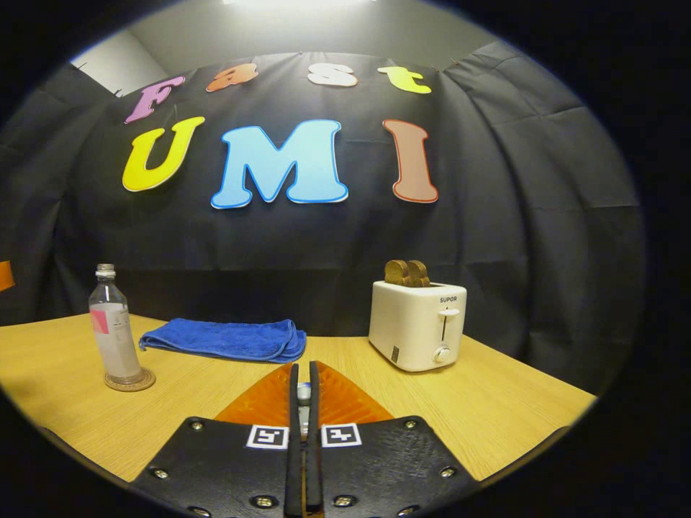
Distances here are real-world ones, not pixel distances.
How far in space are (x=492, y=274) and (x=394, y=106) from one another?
674 millimetres

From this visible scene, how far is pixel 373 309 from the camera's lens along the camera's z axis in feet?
1.686

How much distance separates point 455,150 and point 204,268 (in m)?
0.872

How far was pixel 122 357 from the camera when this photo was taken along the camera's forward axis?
17.1cm

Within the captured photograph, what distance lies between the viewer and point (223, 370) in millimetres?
311

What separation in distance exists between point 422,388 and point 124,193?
94.9cm

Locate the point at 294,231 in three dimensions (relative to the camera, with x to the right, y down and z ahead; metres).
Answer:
(-0.123, -0.077, 0.544)

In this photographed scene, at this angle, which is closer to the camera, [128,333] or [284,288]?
[128,333]

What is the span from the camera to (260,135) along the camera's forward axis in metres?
0.543

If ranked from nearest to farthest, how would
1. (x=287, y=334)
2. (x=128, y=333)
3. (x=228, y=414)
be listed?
(x=228, y=414) < (x=128, y=333) < (x=287, y=334)

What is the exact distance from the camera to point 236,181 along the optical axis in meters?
0.524

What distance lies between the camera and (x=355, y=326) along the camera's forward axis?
565 mm

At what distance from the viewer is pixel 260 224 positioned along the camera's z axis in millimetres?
532

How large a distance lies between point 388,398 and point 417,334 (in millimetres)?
121

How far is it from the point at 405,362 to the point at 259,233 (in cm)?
45.4

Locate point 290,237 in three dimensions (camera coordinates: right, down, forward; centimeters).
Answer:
(-13.2, -5.9, 54.2)

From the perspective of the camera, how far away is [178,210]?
1.632 ft

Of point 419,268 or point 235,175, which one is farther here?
point 235,175

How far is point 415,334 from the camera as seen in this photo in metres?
0.342

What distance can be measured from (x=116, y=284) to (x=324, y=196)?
71.1 cm

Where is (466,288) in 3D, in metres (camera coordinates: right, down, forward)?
(0.357, 0.093, 0.602)

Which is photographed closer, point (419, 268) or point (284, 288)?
point (419, 268)

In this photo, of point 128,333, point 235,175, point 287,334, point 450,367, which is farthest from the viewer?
point 235,175
